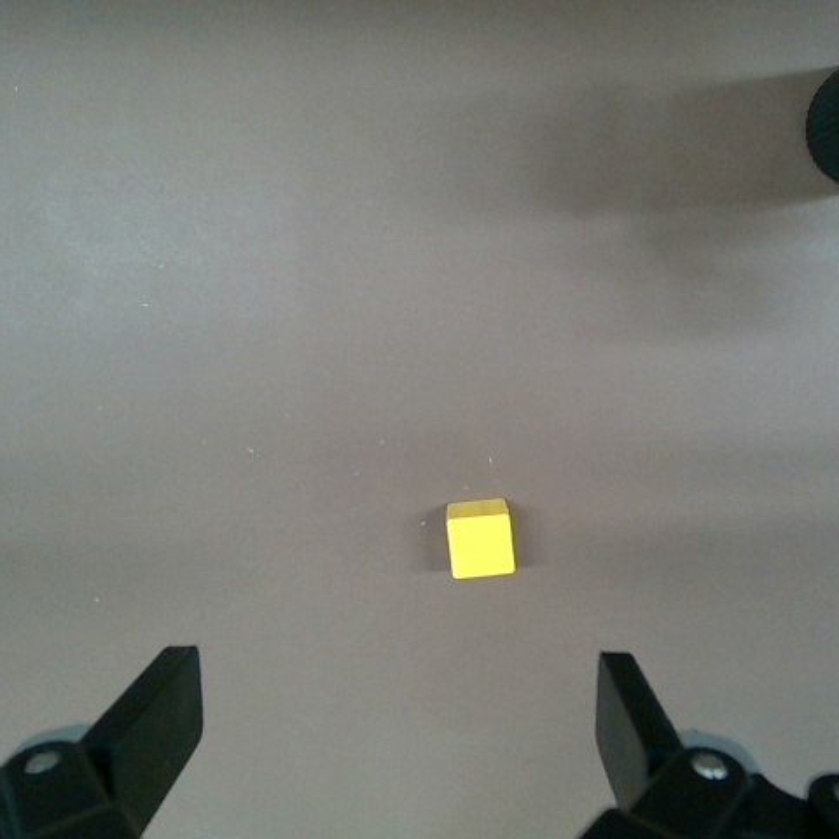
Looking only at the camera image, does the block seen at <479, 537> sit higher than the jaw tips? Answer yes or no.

Yes.

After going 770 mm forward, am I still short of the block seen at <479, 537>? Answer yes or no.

No.

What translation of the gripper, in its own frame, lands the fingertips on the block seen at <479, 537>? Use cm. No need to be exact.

Right by 4 cm / down by 7 cm / forward by 35 cm.

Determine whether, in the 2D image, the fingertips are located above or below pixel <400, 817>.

Above.

